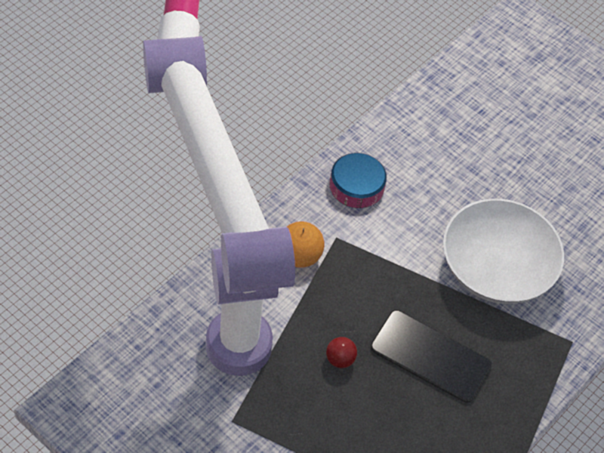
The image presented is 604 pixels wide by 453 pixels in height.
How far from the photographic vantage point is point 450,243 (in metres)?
1.877

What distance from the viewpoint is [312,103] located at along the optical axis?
9.457ft

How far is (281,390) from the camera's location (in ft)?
5.764

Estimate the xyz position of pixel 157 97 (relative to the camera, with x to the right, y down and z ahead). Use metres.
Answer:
(-0.322, -0.286, 2.857)

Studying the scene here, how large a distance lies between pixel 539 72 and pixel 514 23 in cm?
11.2

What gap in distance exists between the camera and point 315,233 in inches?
72.33

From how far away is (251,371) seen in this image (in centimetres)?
175.9

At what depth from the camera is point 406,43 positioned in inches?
118.38

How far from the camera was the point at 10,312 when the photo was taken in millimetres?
2526

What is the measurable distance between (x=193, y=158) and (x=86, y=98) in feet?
4.361

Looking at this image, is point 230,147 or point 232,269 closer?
point 232,269

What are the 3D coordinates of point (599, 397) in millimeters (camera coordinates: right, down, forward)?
(586, 336, 2524)

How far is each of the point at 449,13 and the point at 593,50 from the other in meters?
0.948

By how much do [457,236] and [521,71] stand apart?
0.377m

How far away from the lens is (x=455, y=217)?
1.875 metres

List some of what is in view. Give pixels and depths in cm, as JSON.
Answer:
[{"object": "ball", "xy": [341, 352], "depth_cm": 175.2}, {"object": "can", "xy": [358, 180], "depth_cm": 192.5}]

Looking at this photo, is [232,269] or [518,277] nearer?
[232,269]

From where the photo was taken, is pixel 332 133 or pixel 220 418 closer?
pixel 220 418
